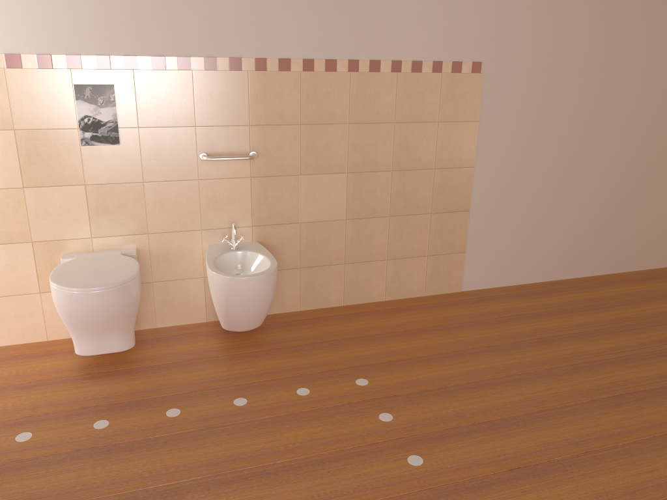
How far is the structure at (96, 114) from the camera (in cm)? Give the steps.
Edge pixels: (93, 84), (99, 145)
True span: about 28.5 cm
Span in the image = sqrt((99 - 93)^2 + (145 - 84)^2) = 61 px
Focal length: about 580 px
Distance = focal length * true span / span in the image = 580 * 28.5 / 61 = 271.0 cm
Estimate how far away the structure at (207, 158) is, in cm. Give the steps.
Edge pixels: (199, 157), (257, 155)
True span: about 29.3 cm
Span in the image = sqrt((257 - 199)^2 + (157 - 155)^2) = 58 px
Distance = focal length * true span / span in the image = 580 * 29.3 / 58 = 293.0 cm
